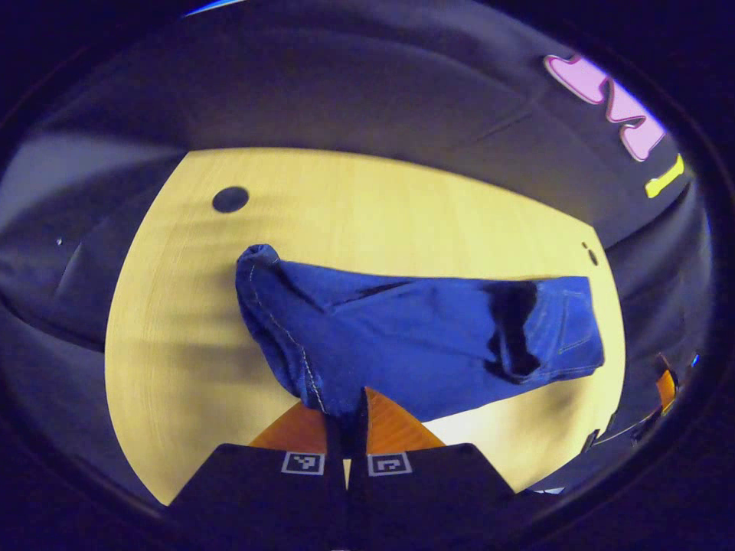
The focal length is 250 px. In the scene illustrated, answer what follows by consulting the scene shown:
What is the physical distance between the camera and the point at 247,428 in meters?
0.182

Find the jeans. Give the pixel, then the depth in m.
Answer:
(409,336), 0.246 m

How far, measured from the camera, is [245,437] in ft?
0.581

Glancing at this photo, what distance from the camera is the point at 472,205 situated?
364 millimetres

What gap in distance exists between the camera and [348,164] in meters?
0.337

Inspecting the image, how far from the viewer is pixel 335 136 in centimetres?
30.0

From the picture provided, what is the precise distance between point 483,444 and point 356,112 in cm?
50.4

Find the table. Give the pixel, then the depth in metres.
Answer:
(181,368), 0.190 metres

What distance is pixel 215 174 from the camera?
0.945 feet

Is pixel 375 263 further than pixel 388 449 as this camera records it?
Yes

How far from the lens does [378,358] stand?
22.9cm

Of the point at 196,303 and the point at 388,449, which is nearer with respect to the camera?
the point at 388,449

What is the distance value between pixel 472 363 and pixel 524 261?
223 millimetres

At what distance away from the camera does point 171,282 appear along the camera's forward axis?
0.743 feet

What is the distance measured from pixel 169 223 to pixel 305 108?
0.255 m

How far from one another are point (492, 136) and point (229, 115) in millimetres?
363

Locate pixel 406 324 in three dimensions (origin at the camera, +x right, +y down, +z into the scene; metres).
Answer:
(0.042, 0.058, 0.250)

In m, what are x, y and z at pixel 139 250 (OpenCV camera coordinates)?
(-0.314, -0.042, 0.228)

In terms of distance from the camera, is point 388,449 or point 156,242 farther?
point 156,242
